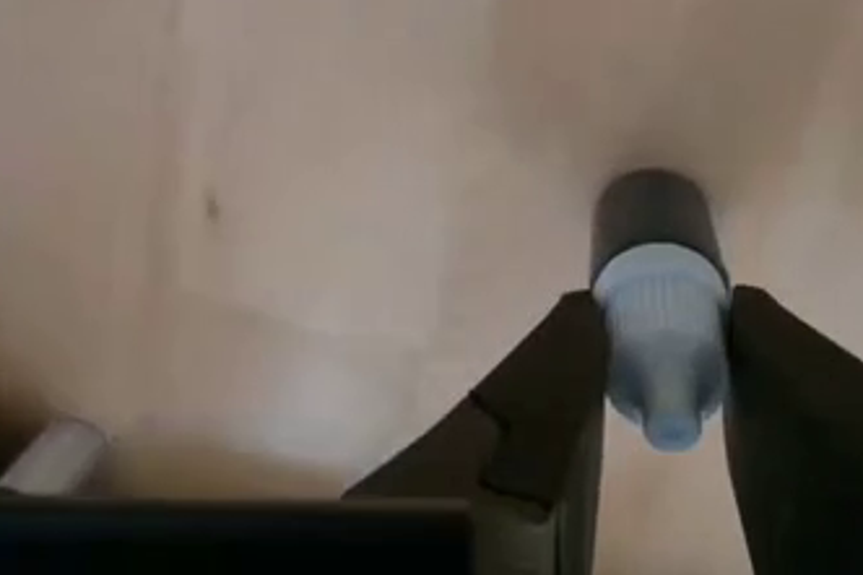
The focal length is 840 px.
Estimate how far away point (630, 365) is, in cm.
9.4
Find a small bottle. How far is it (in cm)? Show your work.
Position in the image: (661, 277)
Endpoints: (604, 310), (723, 310)
Size in the image = 723 - 604 = 119 px
Actual size ≈ 1.4 cm
Distance = focal length × actual size / size in the image = 840 × 1.4 / 119 = 9.9 cm
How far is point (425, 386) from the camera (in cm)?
14.8
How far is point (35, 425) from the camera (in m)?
0.158
